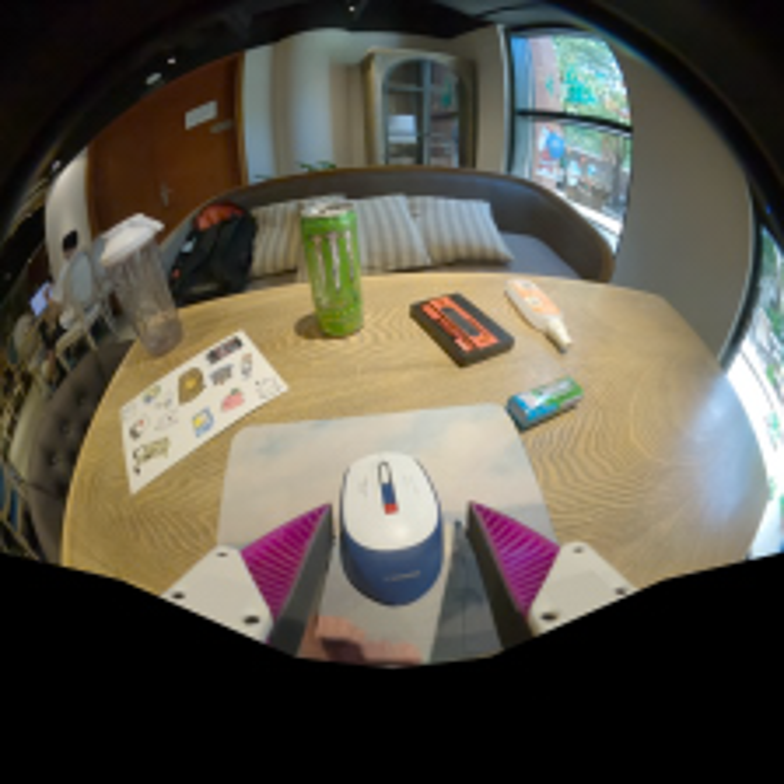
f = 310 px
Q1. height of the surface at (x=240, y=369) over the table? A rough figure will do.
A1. ~0 mm.

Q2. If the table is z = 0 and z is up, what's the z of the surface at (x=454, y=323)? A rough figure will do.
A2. ~16 mm.

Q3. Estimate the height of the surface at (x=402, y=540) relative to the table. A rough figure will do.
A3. ~45 mm.

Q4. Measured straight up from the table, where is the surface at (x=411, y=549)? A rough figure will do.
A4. ~43 mm.

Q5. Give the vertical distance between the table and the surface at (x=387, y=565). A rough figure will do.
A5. ~40 mm.

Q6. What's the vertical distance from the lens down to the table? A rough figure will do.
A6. ~220 mm.

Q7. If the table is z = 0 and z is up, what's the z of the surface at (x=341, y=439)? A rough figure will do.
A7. ~0 mm.

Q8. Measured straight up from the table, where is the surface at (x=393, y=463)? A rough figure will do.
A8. ~33 mm.

